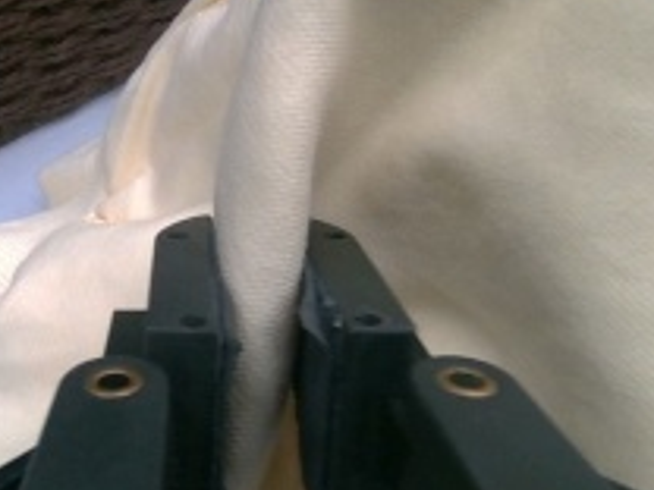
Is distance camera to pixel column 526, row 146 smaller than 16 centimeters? yes
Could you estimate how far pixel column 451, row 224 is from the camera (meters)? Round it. 0.11 meters
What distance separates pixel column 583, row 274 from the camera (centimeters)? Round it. 12 centimeters
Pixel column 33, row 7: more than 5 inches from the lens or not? yes
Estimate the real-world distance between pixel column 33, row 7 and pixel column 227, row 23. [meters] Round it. 0.12 meters
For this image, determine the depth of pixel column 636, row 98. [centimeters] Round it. 12 centimeters
